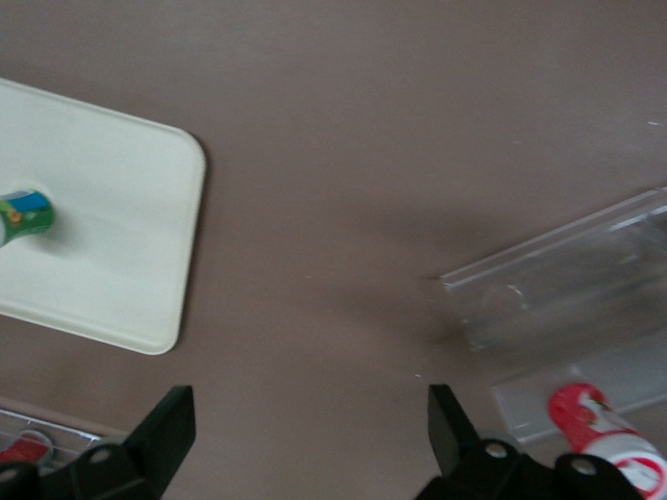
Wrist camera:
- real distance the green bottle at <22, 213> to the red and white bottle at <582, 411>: 0.557 meters
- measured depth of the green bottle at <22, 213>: 0.406 meters
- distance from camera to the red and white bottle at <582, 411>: 0.329 meters
